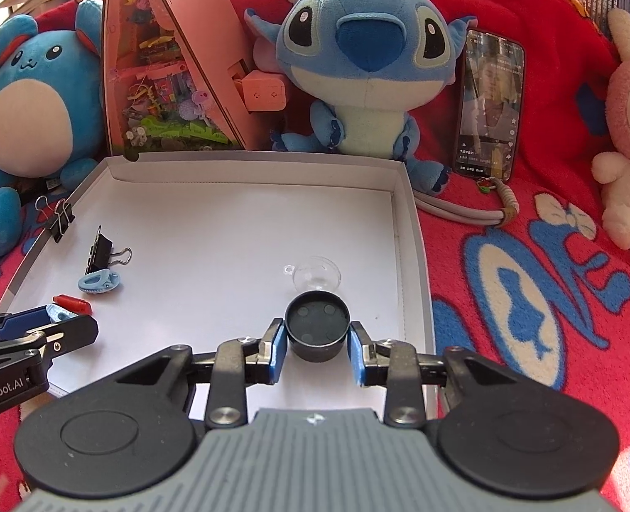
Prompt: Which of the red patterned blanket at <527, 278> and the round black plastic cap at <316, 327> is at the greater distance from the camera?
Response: red patterned blanket

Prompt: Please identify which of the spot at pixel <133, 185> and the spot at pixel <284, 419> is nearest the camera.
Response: spot at pixel <284, 419>

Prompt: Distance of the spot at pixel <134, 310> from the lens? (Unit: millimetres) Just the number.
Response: 185

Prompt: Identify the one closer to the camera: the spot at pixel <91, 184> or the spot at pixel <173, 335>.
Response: spot at pixel <173, 335>

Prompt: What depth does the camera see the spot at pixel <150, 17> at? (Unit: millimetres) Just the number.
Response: 176

